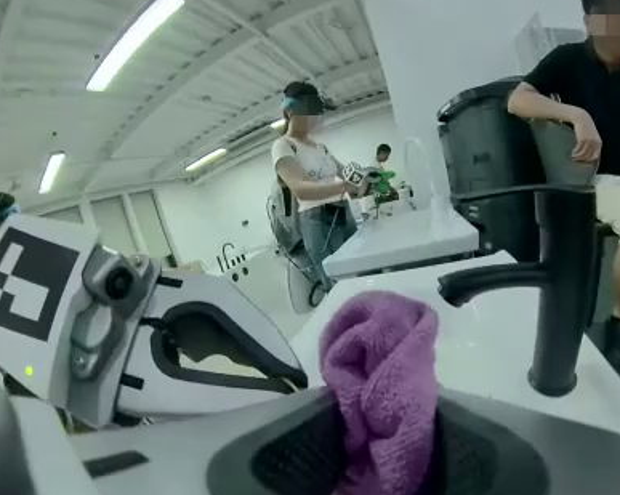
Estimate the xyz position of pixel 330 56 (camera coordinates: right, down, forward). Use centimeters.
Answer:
(12.0, -231.7, 256.6)

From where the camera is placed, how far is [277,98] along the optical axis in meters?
3.276

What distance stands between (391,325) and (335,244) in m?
1.003

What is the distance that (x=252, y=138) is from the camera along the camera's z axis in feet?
13.549

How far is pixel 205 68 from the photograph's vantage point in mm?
2009

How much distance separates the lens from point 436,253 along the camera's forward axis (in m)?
0.577

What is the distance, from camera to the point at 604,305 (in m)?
0.429

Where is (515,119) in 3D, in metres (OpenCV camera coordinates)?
(0.772, -0.542, 0.674)

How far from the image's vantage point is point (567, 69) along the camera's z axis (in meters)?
0.368

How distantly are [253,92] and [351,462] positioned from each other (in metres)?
3.735

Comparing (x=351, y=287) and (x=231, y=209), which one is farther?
(x=231, y=209)

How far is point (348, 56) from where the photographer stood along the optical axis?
261.0 centimetres

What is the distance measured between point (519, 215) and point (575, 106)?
49.3 centimetres

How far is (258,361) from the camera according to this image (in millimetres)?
134

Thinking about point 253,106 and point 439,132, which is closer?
point 439,132

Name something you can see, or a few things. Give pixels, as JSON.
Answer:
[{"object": "bunched purple cloth", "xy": [382, 398]}]

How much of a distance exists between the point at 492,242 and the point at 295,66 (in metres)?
2.939

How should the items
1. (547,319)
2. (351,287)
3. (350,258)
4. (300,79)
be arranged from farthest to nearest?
(300,79) > (350,258) > (351,287) > (547,319)
